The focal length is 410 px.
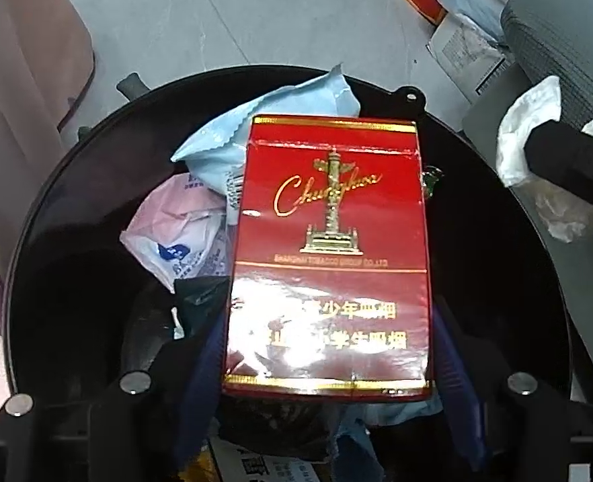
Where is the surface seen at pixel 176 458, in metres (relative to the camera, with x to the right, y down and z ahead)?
(-0.023, 0.040, 0.067)

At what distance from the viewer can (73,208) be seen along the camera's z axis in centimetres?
13.6

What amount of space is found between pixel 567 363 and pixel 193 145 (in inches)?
7.12

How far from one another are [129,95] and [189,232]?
389 millimetres

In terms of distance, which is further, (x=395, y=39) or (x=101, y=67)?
(x=395, y=39)

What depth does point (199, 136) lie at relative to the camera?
145 mm

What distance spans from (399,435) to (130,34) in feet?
2.44

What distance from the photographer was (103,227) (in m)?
0.17

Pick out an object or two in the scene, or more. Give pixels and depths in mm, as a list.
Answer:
- red cigarette pack (329, 260): 111 mm
- black trash bin (29, 240): 111 mm

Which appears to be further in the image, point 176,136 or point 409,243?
point 176,136

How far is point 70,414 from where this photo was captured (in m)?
0.07

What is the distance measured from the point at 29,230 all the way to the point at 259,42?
71.7 cm

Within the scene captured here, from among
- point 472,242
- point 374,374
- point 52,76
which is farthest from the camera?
point 52,76

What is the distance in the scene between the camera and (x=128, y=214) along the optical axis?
183 mm

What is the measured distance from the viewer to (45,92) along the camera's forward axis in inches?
18.02

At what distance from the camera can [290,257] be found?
11.2cm

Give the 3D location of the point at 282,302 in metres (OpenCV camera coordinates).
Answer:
(-0.004, 0.016, 0.108)

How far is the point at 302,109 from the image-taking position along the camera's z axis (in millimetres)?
146
